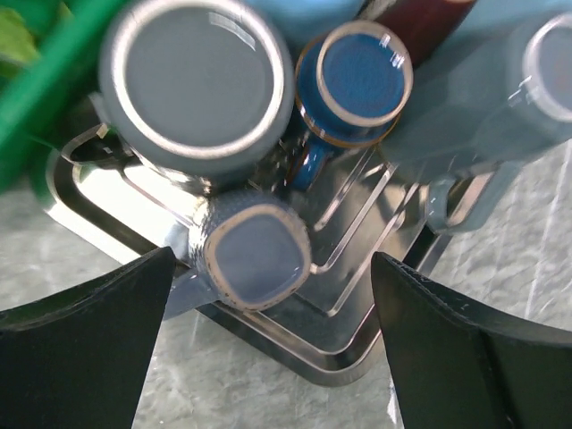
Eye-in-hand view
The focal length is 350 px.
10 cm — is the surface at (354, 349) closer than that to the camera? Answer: No.
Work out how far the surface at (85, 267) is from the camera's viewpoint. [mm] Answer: 218 mm.
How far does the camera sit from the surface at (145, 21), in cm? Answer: 14.2 cm.
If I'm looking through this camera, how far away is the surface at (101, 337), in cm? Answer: 9.3 cm.
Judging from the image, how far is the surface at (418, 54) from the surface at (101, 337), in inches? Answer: 8.9 in.
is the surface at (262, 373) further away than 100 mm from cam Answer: Yes.
